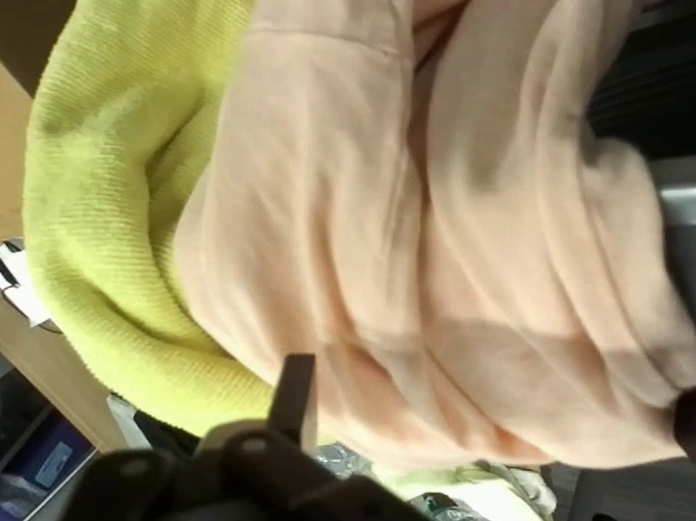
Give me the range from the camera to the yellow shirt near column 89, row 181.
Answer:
The yellow shirt near column 89, row 181 sits about 21.0 centimetres away.
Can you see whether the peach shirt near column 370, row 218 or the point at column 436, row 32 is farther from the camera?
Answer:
The point at column 436, row 32 is the farther one.
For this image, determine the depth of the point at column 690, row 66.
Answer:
The camera is 41.1 centimetres from the point at column 690, row 66.
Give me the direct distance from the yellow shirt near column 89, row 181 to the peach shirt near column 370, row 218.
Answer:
About 10.5 centimetres.
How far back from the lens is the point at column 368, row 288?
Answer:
Depth: 15.2 centimetres.
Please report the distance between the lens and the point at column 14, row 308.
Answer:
About 130.2 centimetres from the camera.
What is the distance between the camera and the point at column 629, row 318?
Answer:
Maybe 13.3 centimetres.
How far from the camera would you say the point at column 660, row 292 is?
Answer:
About 12.9 centimetres from the camera.
